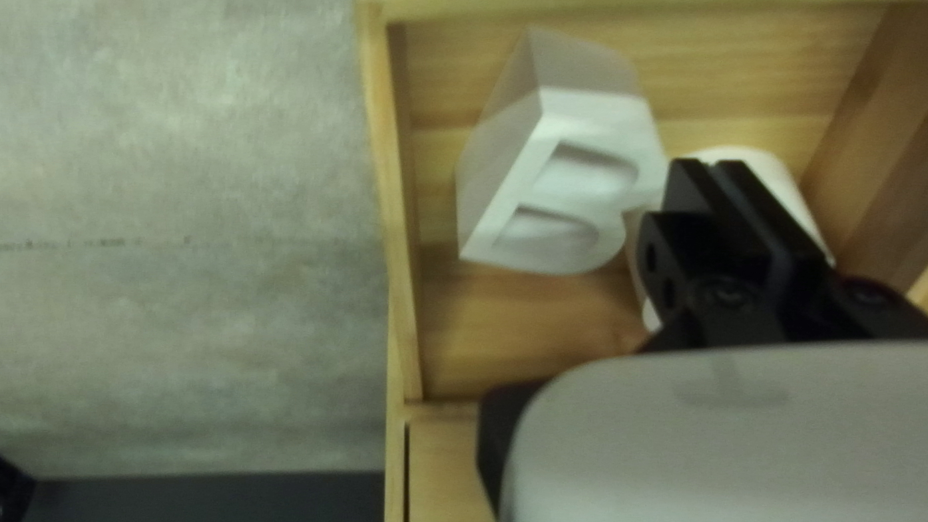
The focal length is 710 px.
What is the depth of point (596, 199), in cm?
21.0
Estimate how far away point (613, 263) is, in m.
0.295
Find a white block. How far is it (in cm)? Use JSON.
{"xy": [574, 109], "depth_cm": 19.1}
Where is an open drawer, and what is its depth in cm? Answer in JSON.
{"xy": [391, 223], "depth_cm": 18.0}
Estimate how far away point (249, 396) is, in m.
0.439
